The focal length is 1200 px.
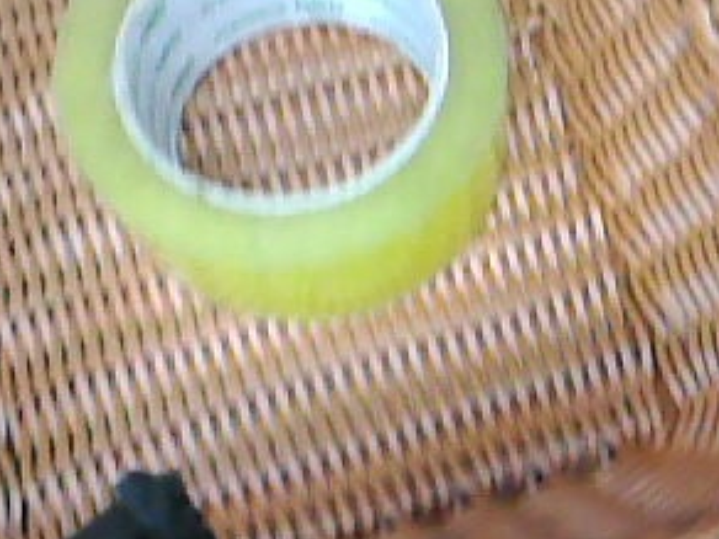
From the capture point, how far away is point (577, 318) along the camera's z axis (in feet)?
1.06

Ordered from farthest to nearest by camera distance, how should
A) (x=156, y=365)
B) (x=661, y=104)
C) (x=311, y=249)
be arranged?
1. (x=156, y=365)
2. (x=661, y=104)
3. (x=311, y=249)

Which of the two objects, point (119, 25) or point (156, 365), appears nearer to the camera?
point (119, 25)

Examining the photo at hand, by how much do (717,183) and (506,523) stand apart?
0.327ft

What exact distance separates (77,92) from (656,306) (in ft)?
0.52

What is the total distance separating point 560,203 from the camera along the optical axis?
336 mm

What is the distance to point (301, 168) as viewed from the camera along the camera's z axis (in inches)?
13.74

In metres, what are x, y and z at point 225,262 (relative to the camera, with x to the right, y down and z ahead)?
(-0.031, -0.002, 0.289)

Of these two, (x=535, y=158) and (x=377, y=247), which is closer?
(x=377, y=247)

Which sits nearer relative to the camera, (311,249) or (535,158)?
(311,249)

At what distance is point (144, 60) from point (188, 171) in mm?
42

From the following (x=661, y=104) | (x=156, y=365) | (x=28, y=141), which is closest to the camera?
(x=661, y=104)

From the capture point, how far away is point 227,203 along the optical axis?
29.1 cm

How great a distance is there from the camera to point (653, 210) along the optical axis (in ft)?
1.03

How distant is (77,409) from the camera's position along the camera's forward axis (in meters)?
0.33

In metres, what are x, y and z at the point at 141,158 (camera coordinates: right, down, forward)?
(-0.052, -0.026, 0.298)

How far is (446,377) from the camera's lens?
1.058 ft

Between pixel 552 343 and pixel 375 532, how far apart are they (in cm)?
6.8

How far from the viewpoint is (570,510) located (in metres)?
0.29

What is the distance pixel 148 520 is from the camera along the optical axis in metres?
0.10

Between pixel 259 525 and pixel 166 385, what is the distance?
4.7 centimetres

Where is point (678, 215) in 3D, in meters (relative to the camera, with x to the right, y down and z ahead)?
(0.083, -0.014, 0.307)

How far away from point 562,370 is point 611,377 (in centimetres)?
1.3
